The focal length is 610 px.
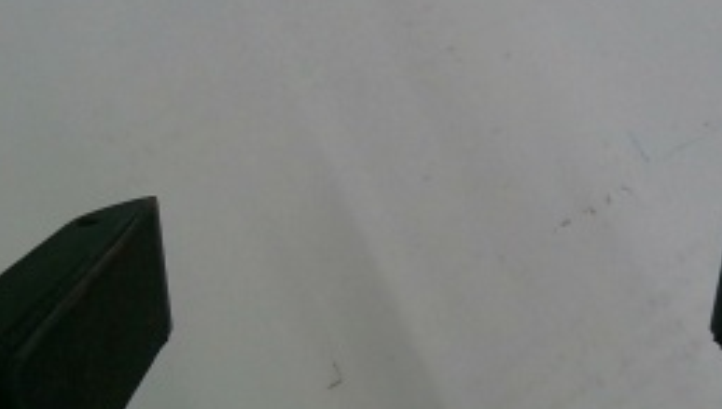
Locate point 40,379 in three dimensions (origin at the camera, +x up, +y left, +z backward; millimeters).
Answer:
(-18, 33, -64)

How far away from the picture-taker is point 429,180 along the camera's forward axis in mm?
241

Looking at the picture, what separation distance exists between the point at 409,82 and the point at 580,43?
7.8 centimetres

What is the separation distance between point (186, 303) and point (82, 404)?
157 millimetres

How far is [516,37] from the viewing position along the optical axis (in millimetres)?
259

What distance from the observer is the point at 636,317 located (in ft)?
0.747

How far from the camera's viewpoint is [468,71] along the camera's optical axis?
25.4cm

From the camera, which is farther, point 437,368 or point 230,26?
point 230,26

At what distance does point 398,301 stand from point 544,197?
0.235 feet

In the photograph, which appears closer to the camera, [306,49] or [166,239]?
[166,239]

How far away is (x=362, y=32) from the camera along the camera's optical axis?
0.842 ft

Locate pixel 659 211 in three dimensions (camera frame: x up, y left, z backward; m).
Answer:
(-0.003, -0.120, -0.239)

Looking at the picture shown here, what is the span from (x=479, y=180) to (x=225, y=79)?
0.111 m

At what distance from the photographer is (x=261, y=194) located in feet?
0.779

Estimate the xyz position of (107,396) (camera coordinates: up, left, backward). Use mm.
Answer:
(-24, 32, -78)

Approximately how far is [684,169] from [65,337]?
244 mm

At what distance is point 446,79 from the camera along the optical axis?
253 mm

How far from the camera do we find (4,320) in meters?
0.064

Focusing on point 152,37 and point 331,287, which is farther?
point 152,37

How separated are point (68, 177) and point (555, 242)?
0.624 ft

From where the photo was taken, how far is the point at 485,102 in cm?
25.1
